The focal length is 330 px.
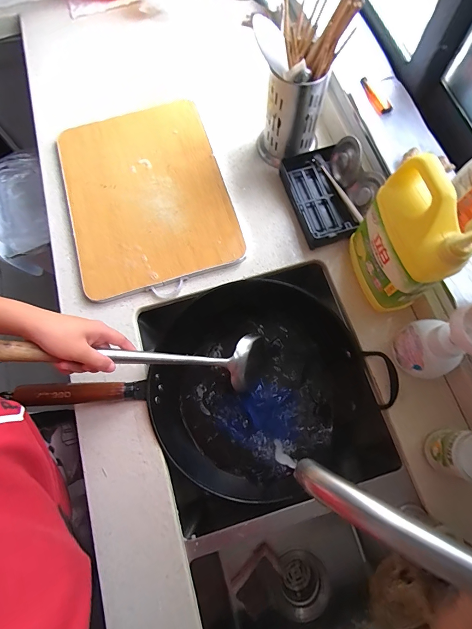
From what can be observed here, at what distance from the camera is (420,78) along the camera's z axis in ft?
1.843

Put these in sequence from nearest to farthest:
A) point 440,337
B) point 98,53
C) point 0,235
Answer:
point 440,337, point 0,235, point 98,53

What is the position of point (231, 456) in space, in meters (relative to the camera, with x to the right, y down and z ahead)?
(-0.008, 0.242, 0.555)

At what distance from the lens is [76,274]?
1.952 feet

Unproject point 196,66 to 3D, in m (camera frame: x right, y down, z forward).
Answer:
(-0.122, -0.762, 1.001)

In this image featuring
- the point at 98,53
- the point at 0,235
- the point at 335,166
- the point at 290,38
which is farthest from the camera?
the point at 98,53

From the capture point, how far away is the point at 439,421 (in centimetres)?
49.4

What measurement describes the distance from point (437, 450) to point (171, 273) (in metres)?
0.486

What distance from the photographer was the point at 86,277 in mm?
582

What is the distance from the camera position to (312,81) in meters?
0.505

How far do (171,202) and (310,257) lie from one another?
0.921 feet

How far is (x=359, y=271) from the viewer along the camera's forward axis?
544mm

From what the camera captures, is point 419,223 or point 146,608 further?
point 146,608

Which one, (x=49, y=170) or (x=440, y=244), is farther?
(x=49, y=170)

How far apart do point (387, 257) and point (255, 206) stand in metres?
0.279

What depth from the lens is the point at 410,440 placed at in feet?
1.649

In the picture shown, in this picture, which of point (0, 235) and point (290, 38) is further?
point (0, 235)

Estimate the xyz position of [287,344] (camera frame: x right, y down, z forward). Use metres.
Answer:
(0.096, 0.057, 0.616)

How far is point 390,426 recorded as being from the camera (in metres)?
0.517

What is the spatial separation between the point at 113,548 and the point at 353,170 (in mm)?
716

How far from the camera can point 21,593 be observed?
0.773 feet

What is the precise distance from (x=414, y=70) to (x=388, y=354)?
0.489 meters

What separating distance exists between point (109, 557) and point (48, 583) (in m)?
0.236
